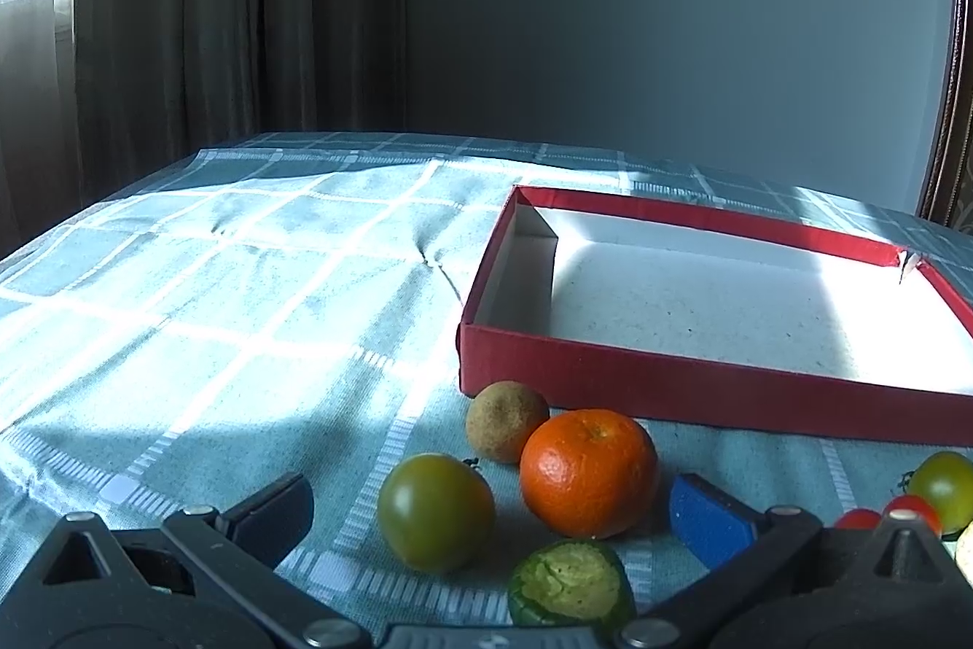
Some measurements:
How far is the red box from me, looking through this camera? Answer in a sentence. It's about 0.286m away.
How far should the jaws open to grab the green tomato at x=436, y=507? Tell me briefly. Maybe 0.033m.
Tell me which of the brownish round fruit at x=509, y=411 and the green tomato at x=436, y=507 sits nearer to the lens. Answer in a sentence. The green tomato is nearer.
